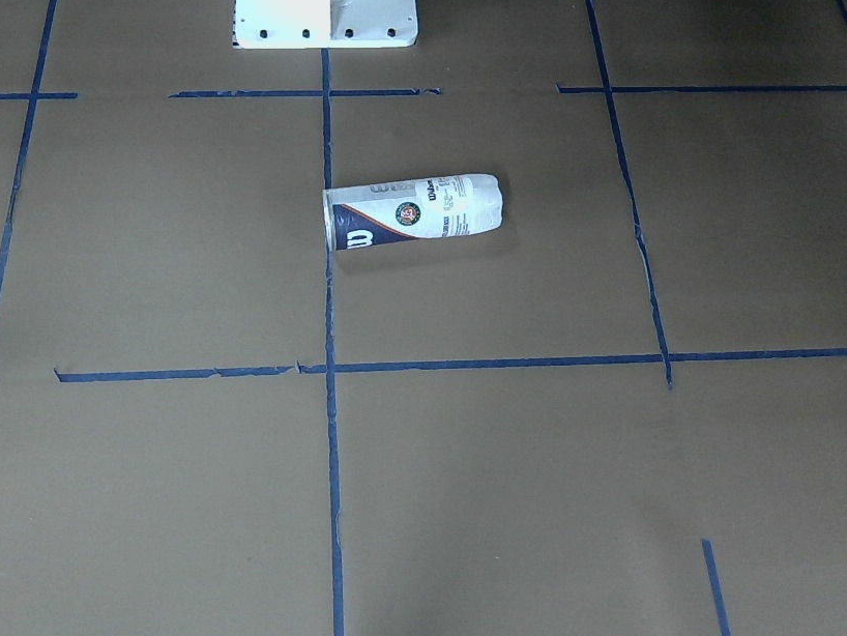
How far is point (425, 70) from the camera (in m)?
1.015
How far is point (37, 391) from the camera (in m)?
0.809
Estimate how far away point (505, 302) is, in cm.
87.8
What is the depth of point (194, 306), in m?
0.856
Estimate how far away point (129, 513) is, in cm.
75.8
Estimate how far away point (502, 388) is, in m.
0.835
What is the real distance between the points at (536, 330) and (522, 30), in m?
0.474
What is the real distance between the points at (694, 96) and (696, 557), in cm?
62.4
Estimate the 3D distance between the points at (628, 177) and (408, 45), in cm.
36.1
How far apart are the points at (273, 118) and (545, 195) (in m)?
0.379
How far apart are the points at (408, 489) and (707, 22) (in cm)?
82.6
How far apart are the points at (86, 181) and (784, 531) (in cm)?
92.3
